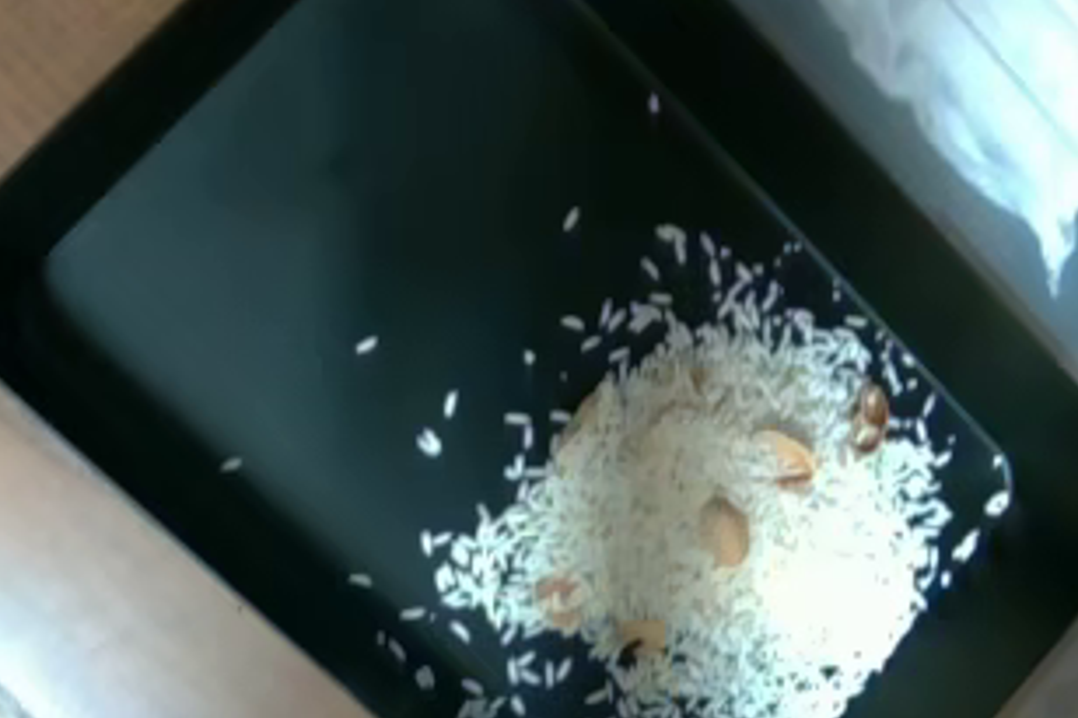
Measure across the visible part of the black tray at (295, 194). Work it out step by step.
Real size: about 19.5 cm
Edges: (314, 657), (814, 104)
Size in pixels = sqrt((814 - 314)^2 + (657 - 104)^2) = 746 px
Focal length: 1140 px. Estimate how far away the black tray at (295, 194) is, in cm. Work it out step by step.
Distance = focal length * real size / size in pixels = 1140 * 19.5 / 746 = 29.8 cm
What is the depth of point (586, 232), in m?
0.315
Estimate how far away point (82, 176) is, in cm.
27.7
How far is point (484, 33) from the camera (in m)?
0.308
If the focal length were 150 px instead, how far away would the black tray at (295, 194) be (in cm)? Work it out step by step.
Distance = focal length * real size / size in pixels = 150 * 19.5 / 746 = 3.9 cm
